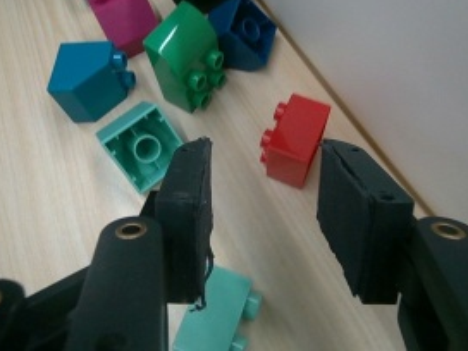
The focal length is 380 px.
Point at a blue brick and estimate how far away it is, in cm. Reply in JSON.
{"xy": [243, 33], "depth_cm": 20.7}
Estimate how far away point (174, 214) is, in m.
0.072
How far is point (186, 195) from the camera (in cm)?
7.3
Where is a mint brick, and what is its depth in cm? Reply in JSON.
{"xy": [214, 322], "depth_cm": 13.0}
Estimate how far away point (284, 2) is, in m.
0.203
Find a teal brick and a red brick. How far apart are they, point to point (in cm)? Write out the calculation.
Teal brick: pixel (124, 159), depth: about 18.1 cm
Red brick: pixel (295, 140), depth: about 16.2 cm
Offset across the image: about 8.0 cm
Depth offset = 18.1 - 16.2 = 1.9 cm
Straight-line distance = sqrt(offset across the image^2 + depth offset^2) = sqrt(8.0^2 + 1.9^2) = 8.2 cm
